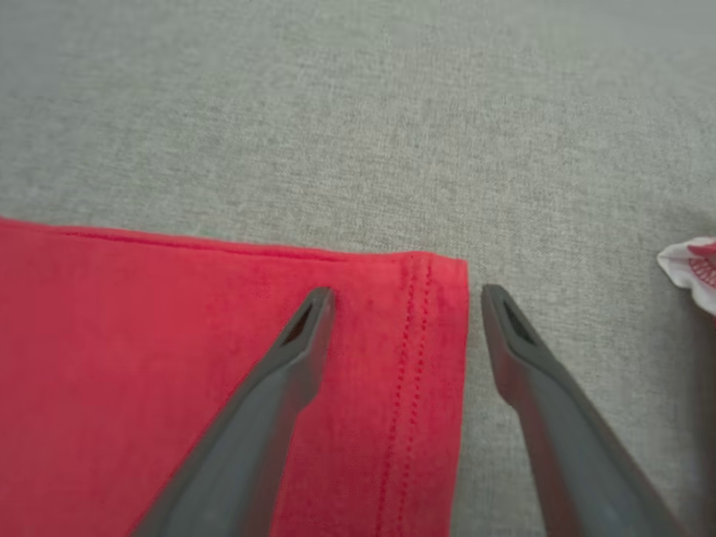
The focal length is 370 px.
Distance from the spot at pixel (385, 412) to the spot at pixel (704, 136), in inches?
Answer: Around 7.2 inches
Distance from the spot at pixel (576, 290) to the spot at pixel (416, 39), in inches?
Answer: Around 4.9 inches
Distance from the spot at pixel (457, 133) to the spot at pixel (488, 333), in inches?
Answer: Around 3.2 inches
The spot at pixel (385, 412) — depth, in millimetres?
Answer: Around 100 millimetres
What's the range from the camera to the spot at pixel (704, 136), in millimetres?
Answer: Around 146 millimetres
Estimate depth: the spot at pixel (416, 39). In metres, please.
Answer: Around 0.159 metres
